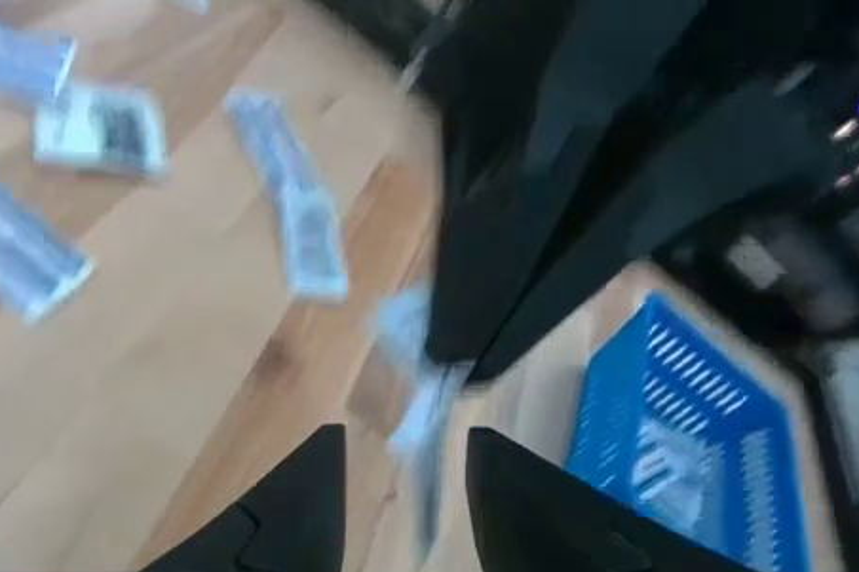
| the small packet near (101, 130) grip opening | 6 cm. |
| closest between the blue basket and the small packet near (101, 130) | The small packet. |
